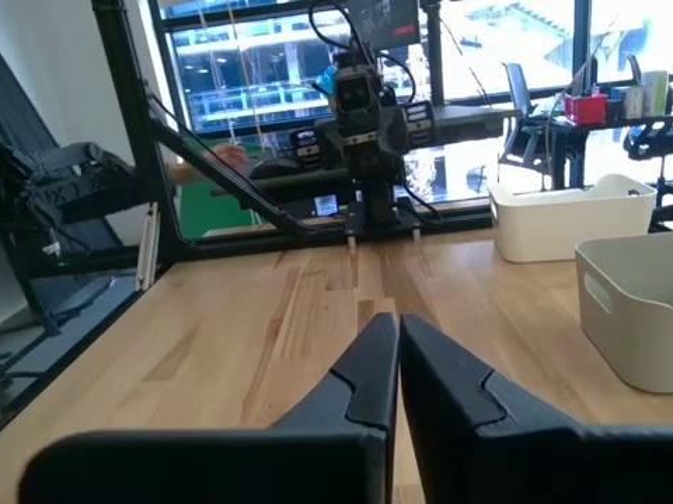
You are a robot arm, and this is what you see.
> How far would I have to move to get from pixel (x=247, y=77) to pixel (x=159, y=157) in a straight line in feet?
9.7 feet.
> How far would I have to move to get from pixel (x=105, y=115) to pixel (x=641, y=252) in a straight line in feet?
10.6 feet.
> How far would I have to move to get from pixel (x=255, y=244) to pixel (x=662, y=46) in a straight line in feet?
12.8 feet.
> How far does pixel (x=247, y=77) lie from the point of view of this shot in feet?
11.2 feet.
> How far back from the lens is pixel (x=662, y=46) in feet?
10.7 feet.
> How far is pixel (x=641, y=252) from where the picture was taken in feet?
1.4 feet.
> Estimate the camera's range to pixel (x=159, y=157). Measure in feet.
2.4 feet.
